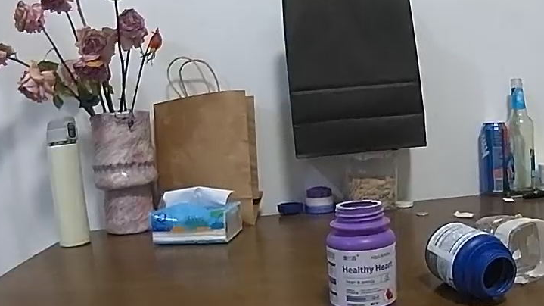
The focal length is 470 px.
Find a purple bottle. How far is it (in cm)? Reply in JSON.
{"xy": [362, 245], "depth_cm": 40.0}
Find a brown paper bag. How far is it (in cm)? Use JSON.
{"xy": [206, 132], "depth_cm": 90.1}
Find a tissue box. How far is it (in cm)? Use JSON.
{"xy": [197, 214], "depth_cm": 74.1}
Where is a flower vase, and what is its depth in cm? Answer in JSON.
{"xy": [126, 173], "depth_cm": 84.5}
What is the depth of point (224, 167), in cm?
89.4
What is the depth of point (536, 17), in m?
1.010
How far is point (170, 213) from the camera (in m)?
0.750
